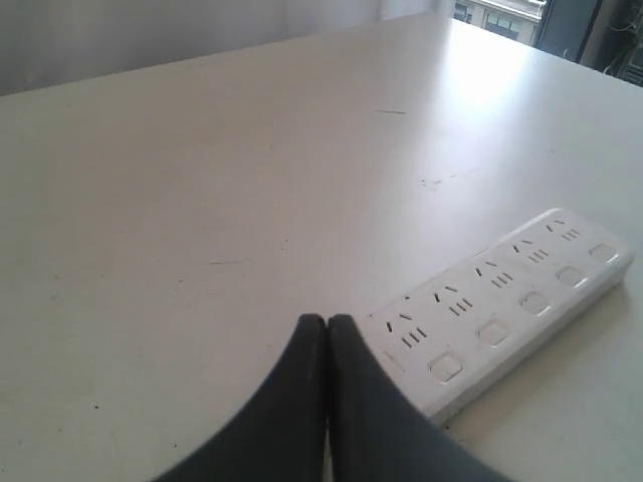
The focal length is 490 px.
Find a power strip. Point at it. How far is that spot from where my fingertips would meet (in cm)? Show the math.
Where the fingertips would meet: pixel (326, 350), depth ≈ 12.0 cm
Power strip: pixel (465, 326), depth ≈ 29.9 cm
Forward = object depth − fingertip depth = 29.9 − 12.0 = 17.9 cm
Right of the fingertips ≈ 8.6 cm
Down from the fingertips ≈ 3.3 cm
Total distance = √(forward² + right² + down²) = √(17.9² + 8.6² + 3.3²) = 20.1 cm
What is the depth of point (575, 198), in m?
0.46
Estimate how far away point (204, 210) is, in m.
0.43
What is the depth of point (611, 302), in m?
0.36
